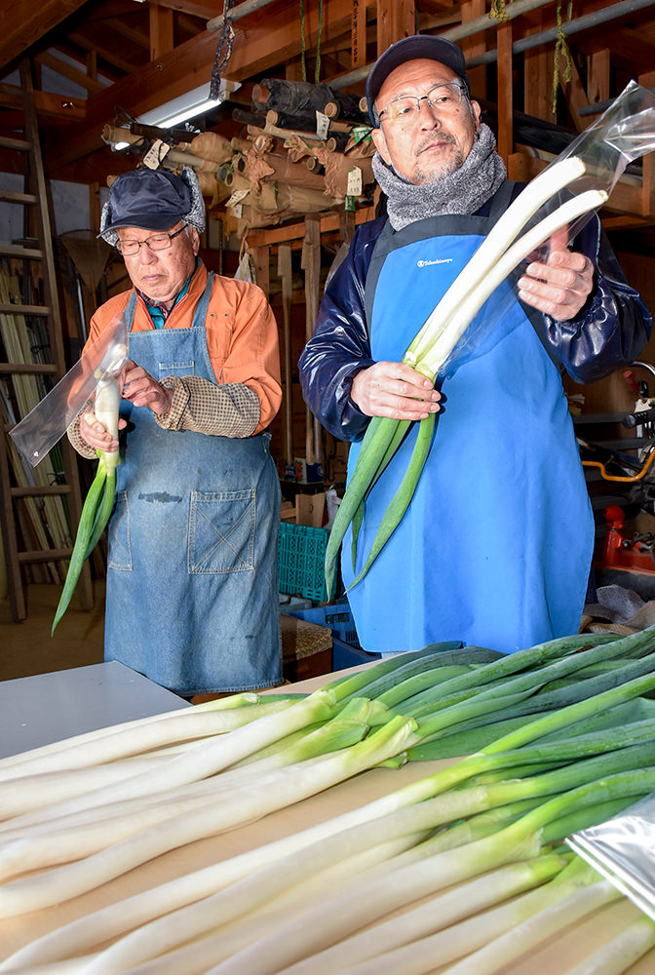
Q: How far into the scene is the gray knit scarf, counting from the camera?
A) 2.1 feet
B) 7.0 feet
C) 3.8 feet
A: B
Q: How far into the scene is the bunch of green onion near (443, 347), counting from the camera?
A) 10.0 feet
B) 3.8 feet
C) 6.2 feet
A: C
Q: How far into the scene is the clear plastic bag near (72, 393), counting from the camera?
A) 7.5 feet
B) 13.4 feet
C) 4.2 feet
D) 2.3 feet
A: A
